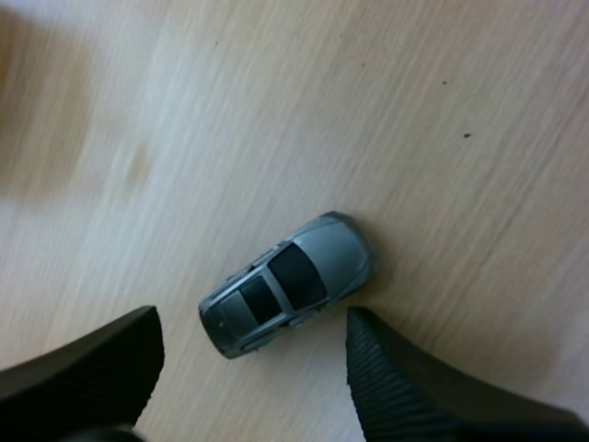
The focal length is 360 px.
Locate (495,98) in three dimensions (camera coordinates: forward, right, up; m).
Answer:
(0.093, 0.052, 0.033)

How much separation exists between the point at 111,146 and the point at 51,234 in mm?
51

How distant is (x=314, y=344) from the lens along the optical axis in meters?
0.116

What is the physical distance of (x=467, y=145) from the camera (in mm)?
96

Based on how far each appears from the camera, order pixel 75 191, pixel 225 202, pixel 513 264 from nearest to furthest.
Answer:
pixel 513 264, pixel 225 202, pixel 75 191

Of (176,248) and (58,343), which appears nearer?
(176,248)

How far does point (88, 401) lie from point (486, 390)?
84 mm

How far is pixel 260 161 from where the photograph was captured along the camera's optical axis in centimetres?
11.7

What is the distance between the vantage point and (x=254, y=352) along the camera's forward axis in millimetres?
124

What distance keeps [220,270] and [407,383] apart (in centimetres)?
7.5

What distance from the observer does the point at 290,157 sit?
11.3 centimetres

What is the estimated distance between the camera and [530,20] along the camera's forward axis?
0.088 m

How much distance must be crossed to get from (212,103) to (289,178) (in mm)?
38

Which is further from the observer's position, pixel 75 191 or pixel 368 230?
pixel 75 191

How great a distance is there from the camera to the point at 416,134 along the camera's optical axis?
100 millimetres

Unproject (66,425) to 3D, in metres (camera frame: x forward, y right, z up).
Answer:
(0.073, -0.047, -0.041)

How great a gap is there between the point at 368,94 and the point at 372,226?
0.039 metres

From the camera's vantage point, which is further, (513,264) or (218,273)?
(218,273)

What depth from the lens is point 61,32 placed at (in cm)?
14.1

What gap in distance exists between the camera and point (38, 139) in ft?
0.492

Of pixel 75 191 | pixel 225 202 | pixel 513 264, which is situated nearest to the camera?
pixel 513 264

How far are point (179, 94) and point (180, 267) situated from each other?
0.203ft

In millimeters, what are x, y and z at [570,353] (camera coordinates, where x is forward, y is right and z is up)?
(92, 71, -33)
